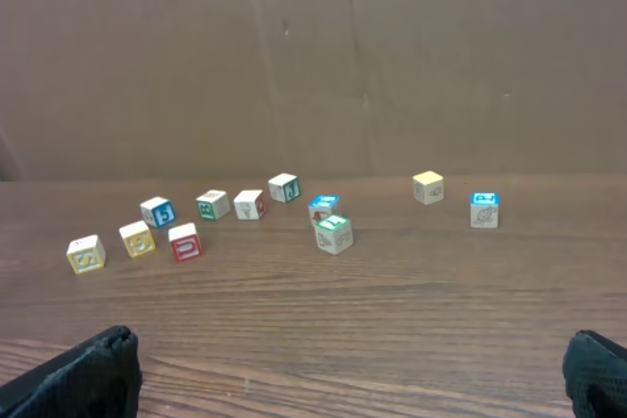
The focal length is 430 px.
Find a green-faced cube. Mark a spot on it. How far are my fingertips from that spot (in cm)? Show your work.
Where the fingertips would meet: pixel (360, 350), depth ≈ 9.5 cm
Green-faced cube: pixel (334, 230), depth ≈ 45.8 cm
Forward = object depth - fingertip depth = 45.8 - 9.5 = 36.3 cm
Right of the fingertips ≈ -2.9 cm
Down from the fingertips ≈ 0.4 cm
Straight-line distance = √(forward² + right² + down²) = √(36.3² + (-2.9)² + 0.4²) = 36.4 cm
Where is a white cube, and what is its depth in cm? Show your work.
Pixel: (484, 200)
Edges: (485, 192), (485, 228)
Apparent size = 228 - 192 = 36 px
Real size ≈ 4.0 cm
Distance from the camera = focal length × real size / apparent size = 430 × 4.0 / 36 = 47.8 cm
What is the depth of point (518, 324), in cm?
34.4
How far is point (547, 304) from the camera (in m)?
0.360
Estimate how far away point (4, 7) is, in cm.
72.2
